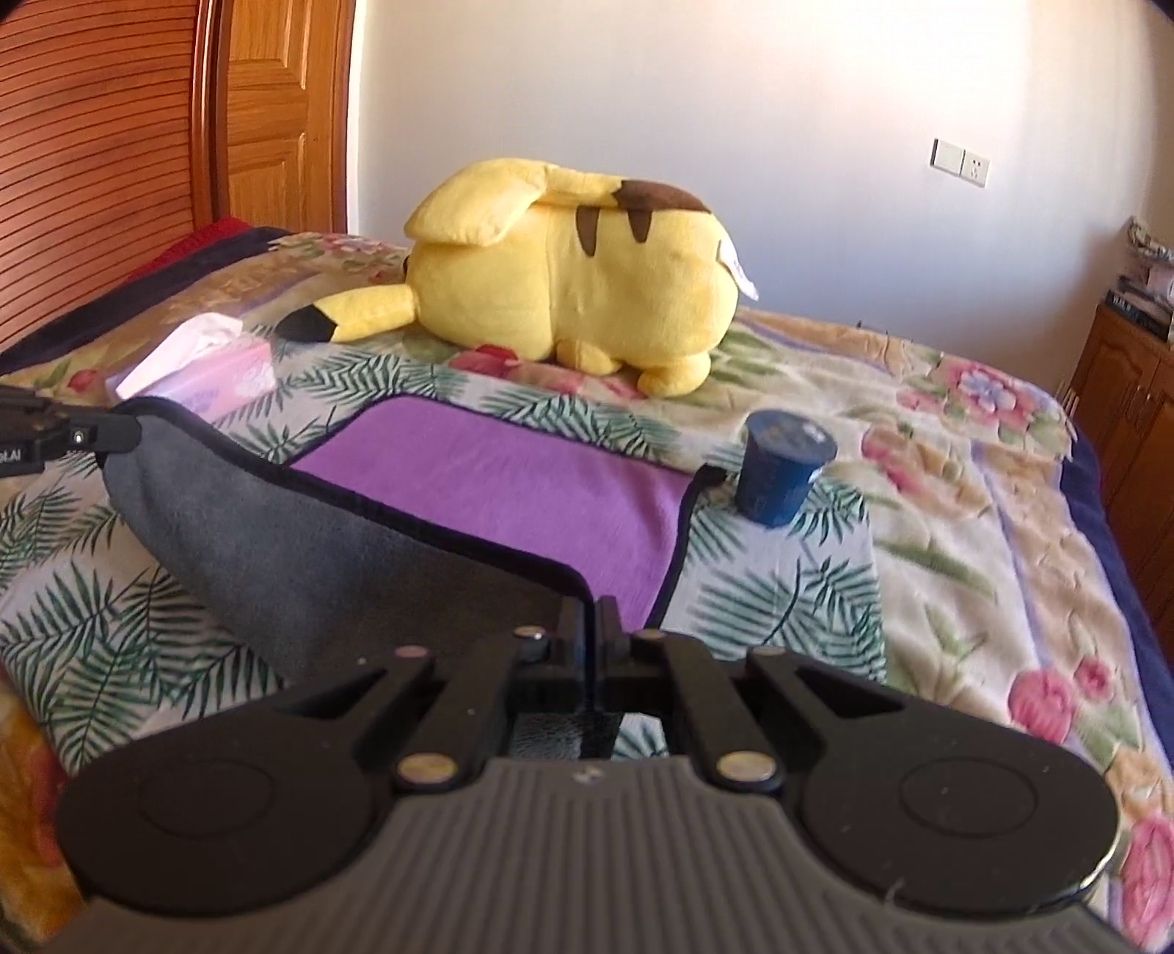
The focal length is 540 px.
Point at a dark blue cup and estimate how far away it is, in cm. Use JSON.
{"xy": [789, 448], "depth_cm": 34.3}
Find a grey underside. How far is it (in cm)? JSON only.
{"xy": [307, 581], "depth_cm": 17.2}
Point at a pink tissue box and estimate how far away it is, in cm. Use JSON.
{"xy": [234, 376], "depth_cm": 39.1}
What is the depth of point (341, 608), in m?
0.169
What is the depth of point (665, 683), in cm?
8.7
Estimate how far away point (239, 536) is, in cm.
17.3
